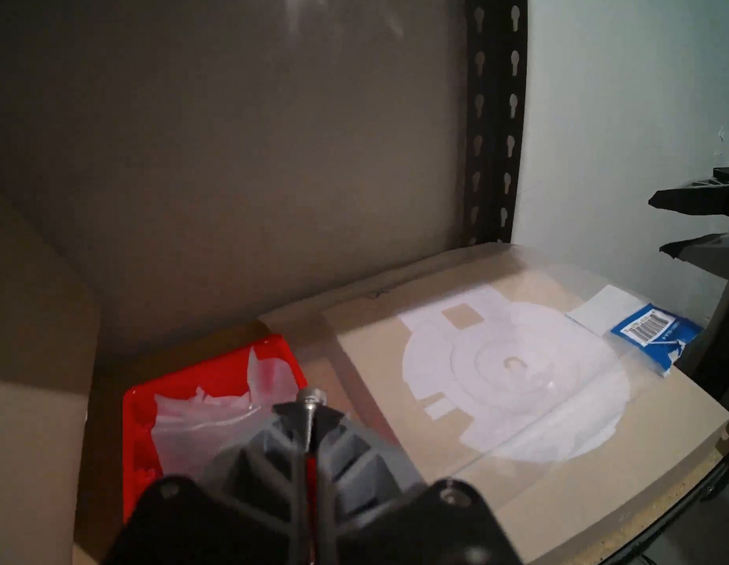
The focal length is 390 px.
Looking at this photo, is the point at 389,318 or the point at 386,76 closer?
the point at 389,318

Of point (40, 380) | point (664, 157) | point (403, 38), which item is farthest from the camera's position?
point (664, 157)

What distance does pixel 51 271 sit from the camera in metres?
0.228

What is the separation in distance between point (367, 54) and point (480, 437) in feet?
0.984

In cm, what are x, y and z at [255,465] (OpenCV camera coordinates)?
(-2.5, 4.4, 8.5)

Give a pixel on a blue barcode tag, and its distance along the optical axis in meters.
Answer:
(651, 329), 0.247 meters

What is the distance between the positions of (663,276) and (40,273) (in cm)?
94.5

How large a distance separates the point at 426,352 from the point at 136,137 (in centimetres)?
26.5

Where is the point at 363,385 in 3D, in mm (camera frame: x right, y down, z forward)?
(1, 63, 236)

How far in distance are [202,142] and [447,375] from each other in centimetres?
25.2

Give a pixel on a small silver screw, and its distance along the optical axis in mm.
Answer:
(310, 397), 127 mm

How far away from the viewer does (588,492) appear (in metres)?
0.168

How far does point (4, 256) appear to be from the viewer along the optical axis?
188mm

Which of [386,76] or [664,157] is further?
[664,157]

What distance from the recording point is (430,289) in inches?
12.50

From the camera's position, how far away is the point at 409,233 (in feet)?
1.395

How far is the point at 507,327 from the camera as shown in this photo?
0.271m

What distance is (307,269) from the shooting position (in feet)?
1.289

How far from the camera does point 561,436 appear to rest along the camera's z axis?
0.642 ft
